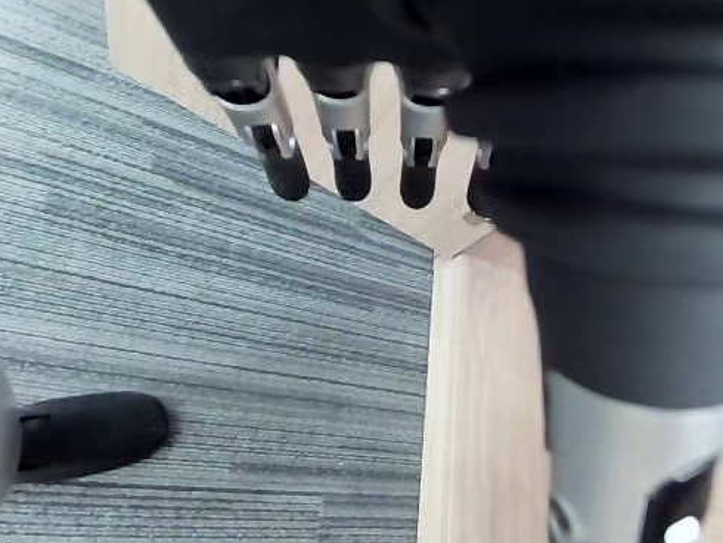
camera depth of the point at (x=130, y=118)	533 millimetres
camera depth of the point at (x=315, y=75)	123 millimetres
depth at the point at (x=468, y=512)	474 millimetres
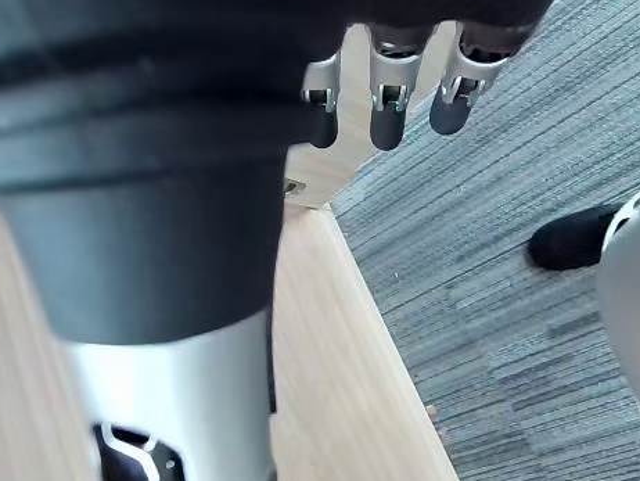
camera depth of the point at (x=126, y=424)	62 millimetres
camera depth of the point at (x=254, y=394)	69 millimetres
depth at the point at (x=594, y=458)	525 millimetres
